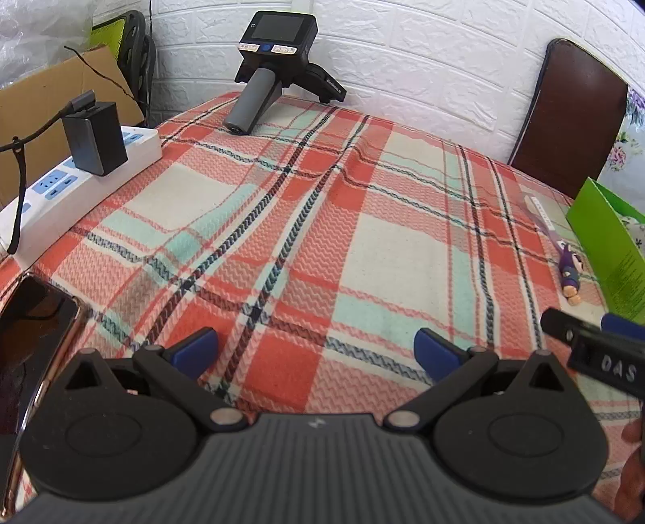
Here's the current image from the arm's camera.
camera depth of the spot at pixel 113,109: 16.9 cm
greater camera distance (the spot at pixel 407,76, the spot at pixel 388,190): the spot at pixel 407,76
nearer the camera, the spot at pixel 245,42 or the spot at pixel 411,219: the spot at pixel 411,219
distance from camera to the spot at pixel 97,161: 18.1 cm
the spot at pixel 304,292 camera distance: 17.8 cm
